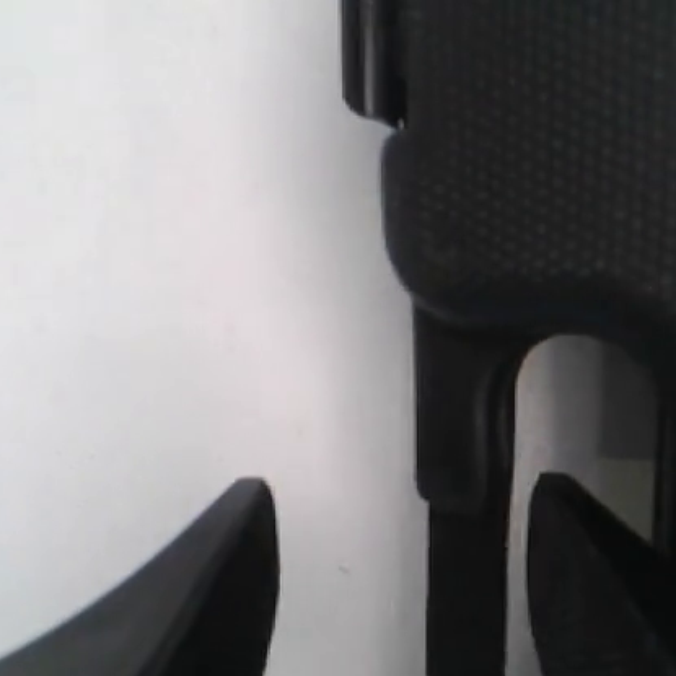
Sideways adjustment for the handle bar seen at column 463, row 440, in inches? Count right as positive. 0.4
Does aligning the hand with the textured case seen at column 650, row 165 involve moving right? Yep.
